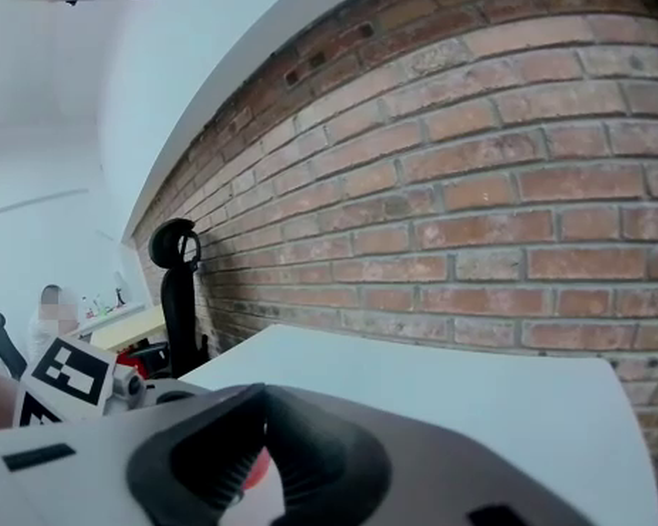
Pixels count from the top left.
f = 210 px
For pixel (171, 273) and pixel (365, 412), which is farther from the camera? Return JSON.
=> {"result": "pixel (171, 273)"}
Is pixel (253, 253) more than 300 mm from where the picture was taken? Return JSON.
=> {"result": true}
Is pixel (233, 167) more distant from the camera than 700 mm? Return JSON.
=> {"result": false}
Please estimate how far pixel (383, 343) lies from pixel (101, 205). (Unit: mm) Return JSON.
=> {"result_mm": 2467}
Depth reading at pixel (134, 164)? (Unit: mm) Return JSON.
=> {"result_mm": 711}
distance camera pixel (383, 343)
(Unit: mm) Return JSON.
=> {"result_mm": 445}
